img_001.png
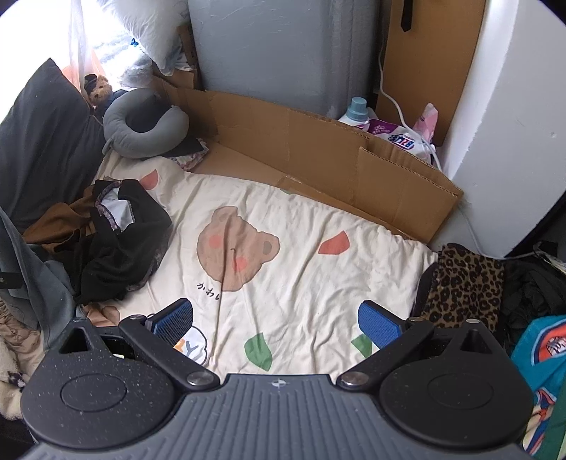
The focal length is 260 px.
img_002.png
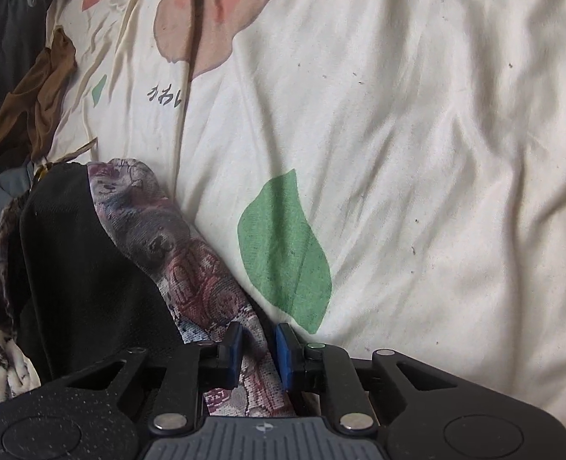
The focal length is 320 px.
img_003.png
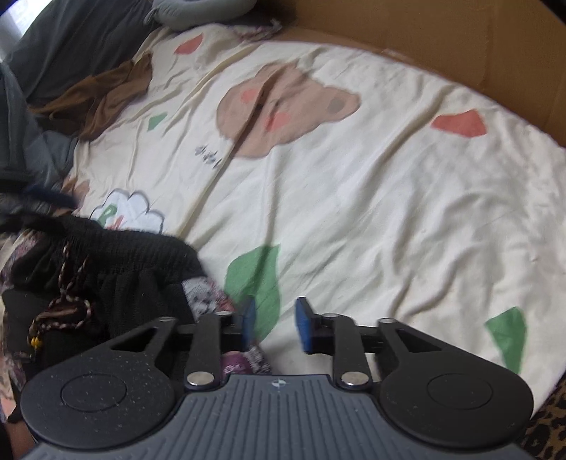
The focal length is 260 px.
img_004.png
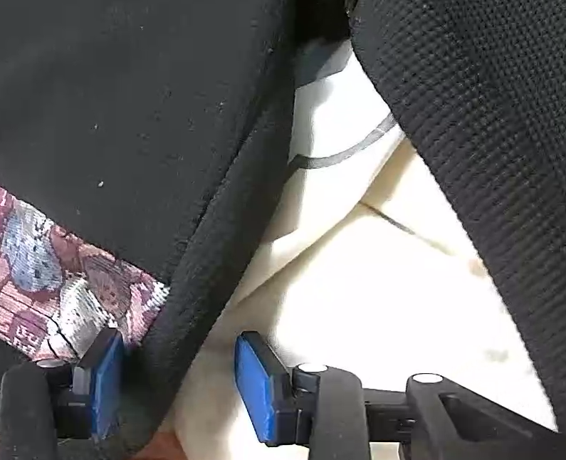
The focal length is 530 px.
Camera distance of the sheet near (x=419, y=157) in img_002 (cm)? ~12.3 cm
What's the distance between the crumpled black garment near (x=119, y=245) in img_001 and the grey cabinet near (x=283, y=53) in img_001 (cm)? ~60.5 cm
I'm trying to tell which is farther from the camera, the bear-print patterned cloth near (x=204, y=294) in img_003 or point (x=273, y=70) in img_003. point (x=273, y=70) in img_003
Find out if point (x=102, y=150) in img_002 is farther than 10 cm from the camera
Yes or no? yes
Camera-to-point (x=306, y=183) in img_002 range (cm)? ~15.3 cm
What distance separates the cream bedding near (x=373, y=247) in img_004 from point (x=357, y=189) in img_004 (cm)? ~1.7 cm
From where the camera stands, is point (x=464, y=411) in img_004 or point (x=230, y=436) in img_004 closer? point (x=464, y=411) in img_004
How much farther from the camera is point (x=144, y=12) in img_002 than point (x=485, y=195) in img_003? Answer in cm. 10.6 cm
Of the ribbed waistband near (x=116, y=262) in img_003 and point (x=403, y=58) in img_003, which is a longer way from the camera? point (x=403, y=58) in img_003
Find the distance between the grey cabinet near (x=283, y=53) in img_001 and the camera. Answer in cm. ~51.2 cm
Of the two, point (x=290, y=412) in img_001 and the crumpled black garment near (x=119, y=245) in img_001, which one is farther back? the crumpled black garment near (x=119, y=245) in img_001
